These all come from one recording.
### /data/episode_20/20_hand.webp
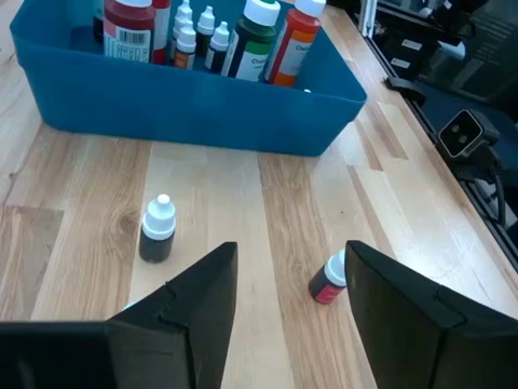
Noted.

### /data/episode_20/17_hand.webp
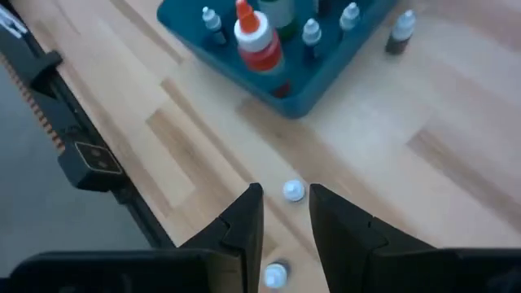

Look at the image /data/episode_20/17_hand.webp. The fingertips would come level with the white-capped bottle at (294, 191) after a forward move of 92 mm.
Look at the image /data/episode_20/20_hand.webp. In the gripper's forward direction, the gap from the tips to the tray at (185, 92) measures 159 mm.
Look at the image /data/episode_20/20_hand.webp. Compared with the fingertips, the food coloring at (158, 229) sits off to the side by 67 mm left.
